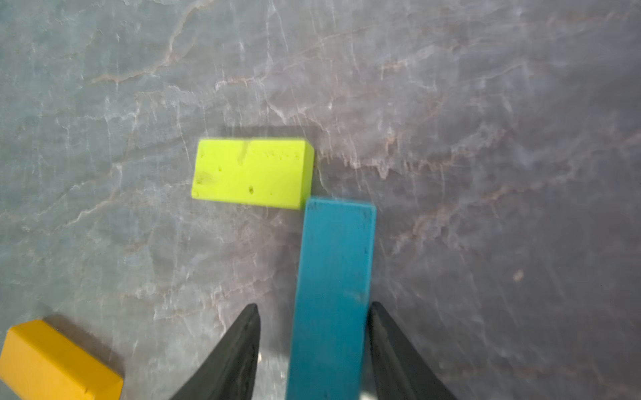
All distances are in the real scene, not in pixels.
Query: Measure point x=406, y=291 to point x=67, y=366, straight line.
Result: approximately 19.5 centimetres
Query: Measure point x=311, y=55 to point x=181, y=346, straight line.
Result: approximately 16.6 centimetres
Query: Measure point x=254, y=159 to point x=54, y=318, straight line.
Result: approximately 18.9 centimetres
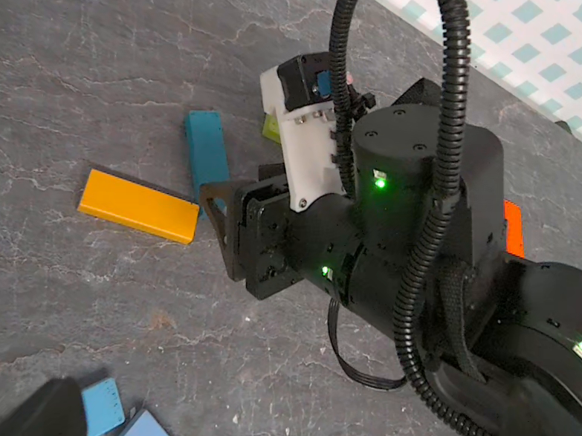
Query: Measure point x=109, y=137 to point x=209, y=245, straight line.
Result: approximately 12.0 centimetres
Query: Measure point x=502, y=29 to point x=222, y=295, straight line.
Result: approximately 54.8 centimetres
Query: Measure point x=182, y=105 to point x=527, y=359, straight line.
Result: approximately 33.6 centimetres
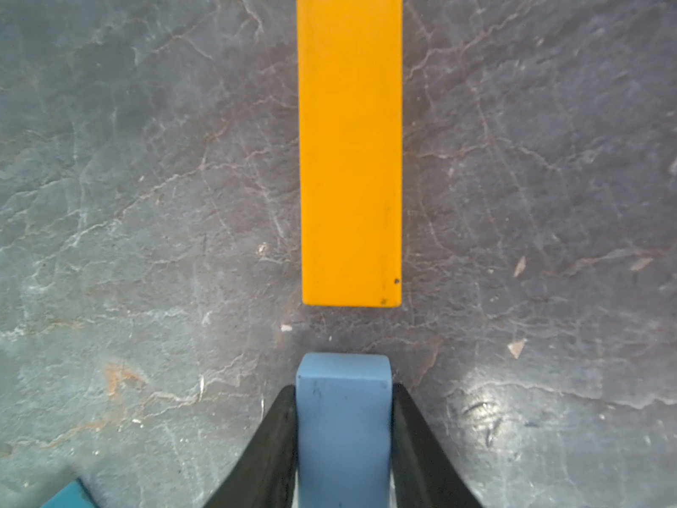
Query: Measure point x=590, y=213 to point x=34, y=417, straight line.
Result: approximately 22.6 centimetres
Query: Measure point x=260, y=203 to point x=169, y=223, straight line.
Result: approximately 3.7 centimetres
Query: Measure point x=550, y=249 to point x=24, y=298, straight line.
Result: approximately 20.3 centimetres
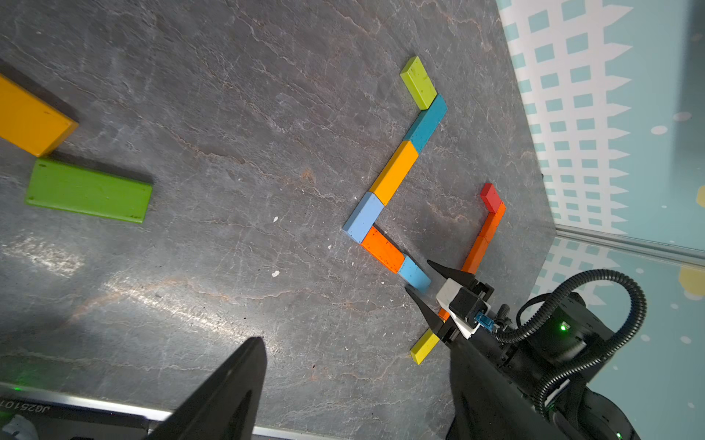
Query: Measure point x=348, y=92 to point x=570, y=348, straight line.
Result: approximately 36.7 centimetres
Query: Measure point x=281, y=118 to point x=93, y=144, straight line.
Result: approximately 14.6 centimetres
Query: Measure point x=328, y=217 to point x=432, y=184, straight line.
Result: approximately 20.0 centimetres
